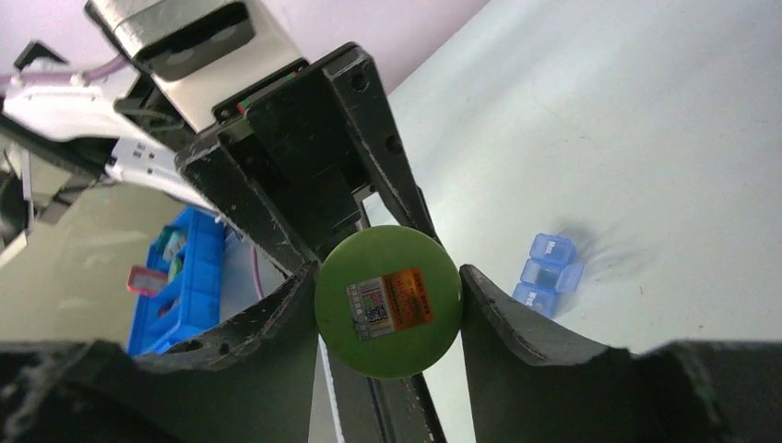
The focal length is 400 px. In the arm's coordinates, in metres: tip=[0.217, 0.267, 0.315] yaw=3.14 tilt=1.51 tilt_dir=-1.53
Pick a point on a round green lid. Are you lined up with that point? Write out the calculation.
Round green lid: at (389, 283)
Where the gripper would land, going straight down: (587, 401)
Gap right in the picture: about 0.010 m (measured in the arm's xy plane; from this camera angle, the point appears left of the landing spot)
Gap up in the picture: about -0.016 m (measured in the arm's xy plane; from this camera angle, the point appears above the landing spot)
Picture right, in the arm's axes = (cos(yaw), sin(yaw)) = (cos(3.14), sin(3.14)) = (-1.000, 0.002)
Picture up, in the arm's axes = (-sin(yaw), cos(yaw)) = (-0.002, -1.000)
Move = gap right * picture right + gap up * picture up = 0.010 * (-1.000, 0.002) + (-0.016) * (-0.002, -1.000) = (-0.010, 0.016) m
New position = tip + move = (0.217, 0.267) + (-0.010, 0.016) = (0.207, 0.283) m
Length of the move = sqrt((-0.010)^2 + 0.016^2) = 0.019 m
Lined up (within 0.02 m)? 0.019 < 0.02, so yes
